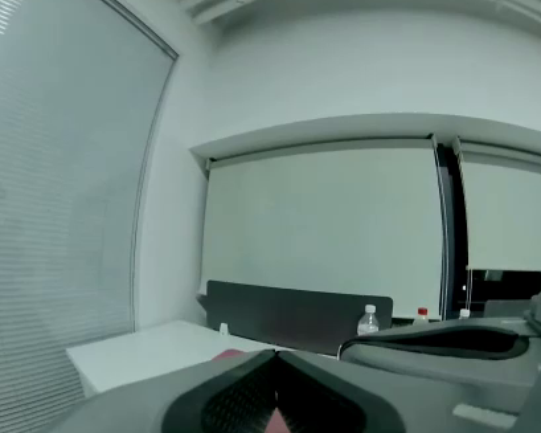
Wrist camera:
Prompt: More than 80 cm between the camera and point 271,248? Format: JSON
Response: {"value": true}

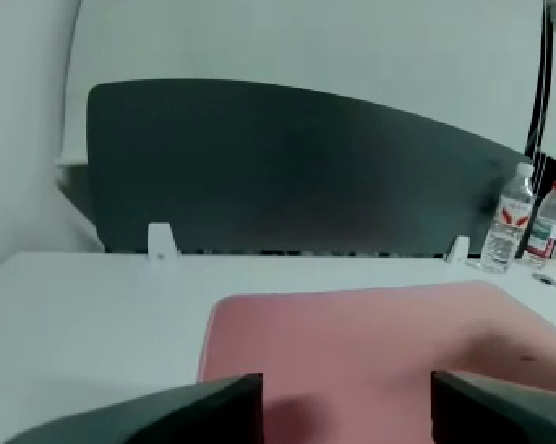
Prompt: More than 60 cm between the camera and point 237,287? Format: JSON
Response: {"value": false}

